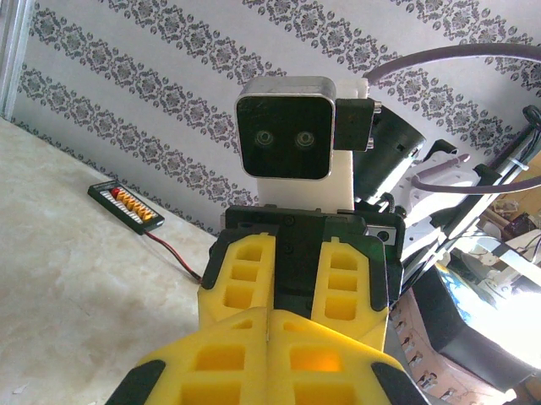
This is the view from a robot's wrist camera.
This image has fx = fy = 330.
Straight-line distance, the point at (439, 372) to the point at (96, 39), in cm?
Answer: 96.6 centimeters
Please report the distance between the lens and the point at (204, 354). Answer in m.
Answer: 0.071 meters
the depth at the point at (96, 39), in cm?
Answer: 69.3 centimeters
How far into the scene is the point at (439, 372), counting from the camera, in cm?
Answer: 63.5 centimeters
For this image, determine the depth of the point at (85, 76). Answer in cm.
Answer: 72.6 centimeters
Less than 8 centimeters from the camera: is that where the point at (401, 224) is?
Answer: no
